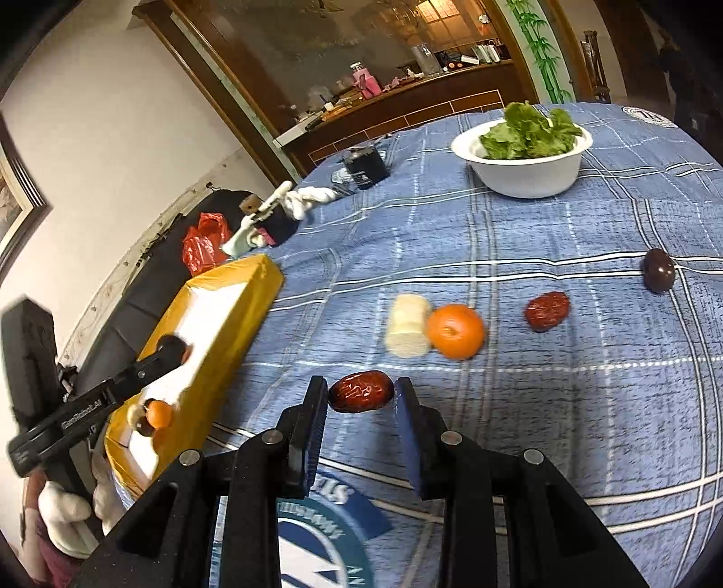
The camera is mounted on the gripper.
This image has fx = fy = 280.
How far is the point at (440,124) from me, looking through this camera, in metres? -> 0.425 metres.
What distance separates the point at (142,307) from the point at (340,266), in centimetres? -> 115.6 centimetres.
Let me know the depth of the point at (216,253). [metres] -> 0.865 metres.
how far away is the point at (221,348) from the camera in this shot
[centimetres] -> 24.6 centimetres.
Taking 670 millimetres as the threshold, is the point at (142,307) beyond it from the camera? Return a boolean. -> True
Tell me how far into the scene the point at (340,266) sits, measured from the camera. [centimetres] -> 28.0 centimetres.
